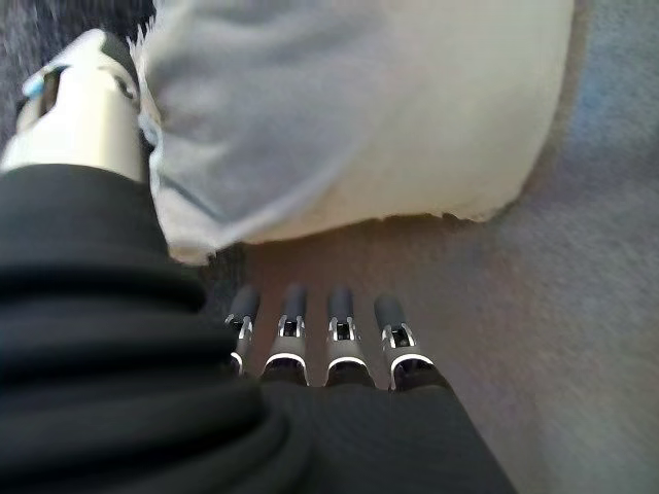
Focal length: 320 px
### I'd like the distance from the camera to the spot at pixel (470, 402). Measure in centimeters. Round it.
Close to 39 centimeters.

